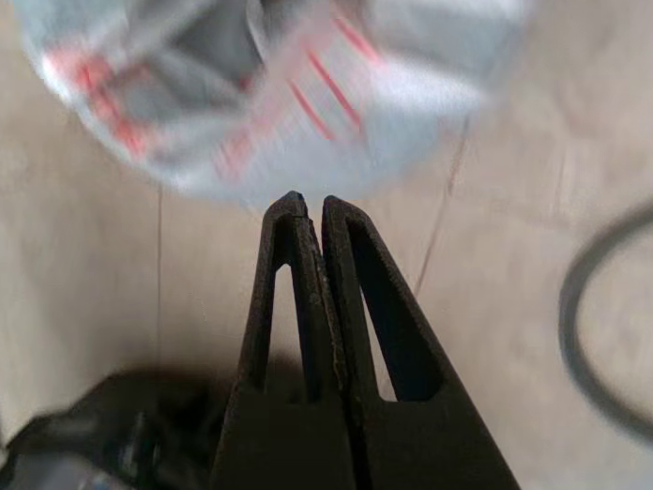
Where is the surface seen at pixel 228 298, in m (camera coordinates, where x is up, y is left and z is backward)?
(-0.063, 0.116, -0.705)

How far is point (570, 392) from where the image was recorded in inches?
23.23

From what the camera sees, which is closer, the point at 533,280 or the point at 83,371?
the point at 533,280

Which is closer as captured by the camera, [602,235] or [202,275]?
[602,235]

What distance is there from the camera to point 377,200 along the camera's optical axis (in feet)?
1.887

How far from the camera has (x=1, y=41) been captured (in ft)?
2.160

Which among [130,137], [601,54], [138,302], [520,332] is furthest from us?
[138,302]

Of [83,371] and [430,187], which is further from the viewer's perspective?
[83,371]

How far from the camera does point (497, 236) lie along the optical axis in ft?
1.771

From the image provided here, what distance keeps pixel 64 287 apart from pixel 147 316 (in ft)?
0.491

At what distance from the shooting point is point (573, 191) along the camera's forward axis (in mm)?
498

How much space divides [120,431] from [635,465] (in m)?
0.490

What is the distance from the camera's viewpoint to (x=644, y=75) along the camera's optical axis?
17.31 inches

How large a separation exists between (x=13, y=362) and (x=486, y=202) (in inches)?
33.60

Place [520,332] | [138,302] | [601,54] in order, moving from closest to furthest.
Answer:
[601,54]
[520,332]
[138,302]

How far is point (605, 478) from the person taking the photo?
0.624 meters

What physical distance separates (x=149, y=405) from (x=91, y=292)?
299 mm

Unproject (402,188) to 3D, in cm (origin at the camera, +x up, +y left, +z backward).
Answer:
(5.1, -6.7, -55.6)

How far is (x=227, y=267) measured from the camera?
68.1 cm

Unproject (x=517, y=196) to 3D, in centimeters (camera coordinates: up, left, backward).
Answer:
(4.0, -15.6, -51.5)

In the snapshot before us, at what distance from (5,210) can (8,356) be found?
0.317 metres

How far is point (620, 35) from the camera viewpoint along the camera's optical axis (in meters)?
0.432

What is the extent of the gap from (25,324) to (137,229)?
35.5 centimetres
